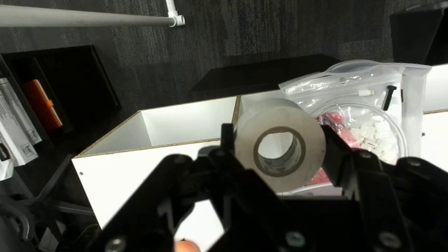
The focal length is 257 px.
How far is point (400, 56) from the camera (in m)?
1.03
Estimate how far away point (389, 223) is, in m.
0.07
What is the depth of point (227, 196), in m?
0.10
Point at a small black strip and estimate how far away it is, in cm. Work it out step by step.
Position in the image: (389, 97)
Opposite edges: (383, 110), (392, 85)
Size in the image = sqrt((392 - 383)^2 + (110 - 85)^2) = 27 px
Physical size: about 3.2 cm
Distance from the camera = focal length * physical size / size in the image = 257 * 3.2 / 27 = 30.5 cm
